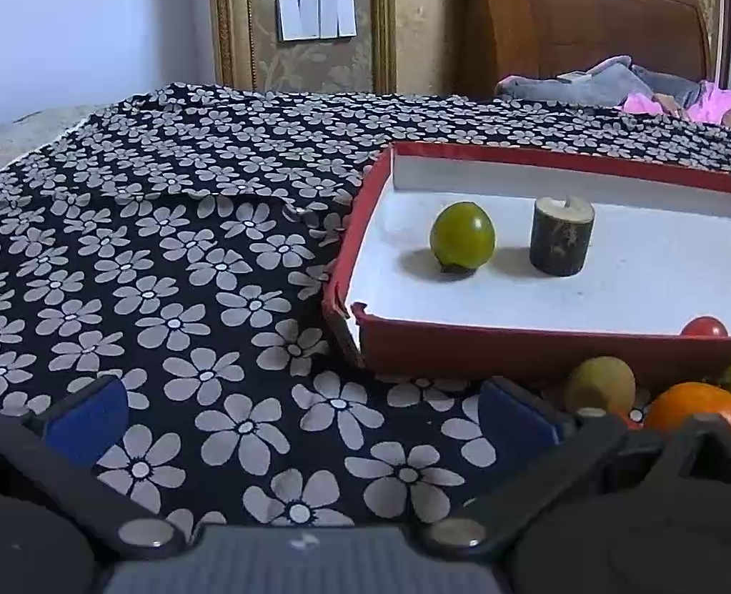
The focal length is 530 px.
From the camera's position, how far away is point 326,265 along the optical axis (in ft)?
0.938

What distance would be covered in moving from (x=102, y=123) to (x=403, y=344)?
538 mm

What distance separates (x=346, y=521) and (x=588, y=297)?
0.178 metres

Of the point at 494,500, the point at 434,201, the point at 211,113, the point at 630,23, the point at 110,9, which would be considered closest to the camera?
the point at 494,500

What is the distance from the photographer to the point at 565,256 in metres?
0.271

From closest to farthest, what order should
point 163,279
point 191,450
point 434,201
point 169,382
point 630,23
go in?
1. point 191,450
2. point 169,382
3. point 163,279
4. point 434,201
5. point 630,23

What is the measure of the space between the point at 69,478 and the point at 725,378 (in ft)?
0.744

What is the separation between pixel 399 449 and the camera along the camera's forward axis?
17.9cm

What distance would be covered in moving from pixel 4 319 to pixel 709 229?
0.446 meters

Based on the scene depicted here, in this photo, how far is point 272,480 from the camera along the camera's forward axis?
0.160m

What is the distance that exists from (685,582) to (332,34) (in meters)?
1.072

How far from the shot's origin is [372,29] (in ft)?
3.345

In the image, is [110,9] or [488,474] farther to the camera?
[110,9]

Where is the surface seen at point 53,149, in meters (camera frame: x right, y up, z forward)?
(-0.337, 0.158, 0.492)

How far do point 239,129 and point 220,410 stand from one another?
399 millimetres

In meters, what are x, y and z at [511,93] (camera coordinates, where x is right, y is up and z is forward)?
(0.348, 0.460, 1.137)

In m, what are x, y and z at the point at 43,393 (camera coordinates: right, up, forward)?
(-0.127, -0.042, 0.184)

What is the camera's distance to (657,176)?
33.6cm

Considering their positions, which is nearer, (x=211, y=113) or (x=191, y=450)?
(x=191, y=450)

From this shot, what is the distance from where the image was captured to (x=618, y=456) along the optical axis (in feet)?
0.276

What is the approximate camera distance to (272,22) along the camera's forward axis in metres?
0.882

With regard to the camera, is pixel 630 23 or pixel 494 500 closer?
pixel 494 500

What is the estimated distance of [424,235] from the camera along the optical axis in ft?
1.020
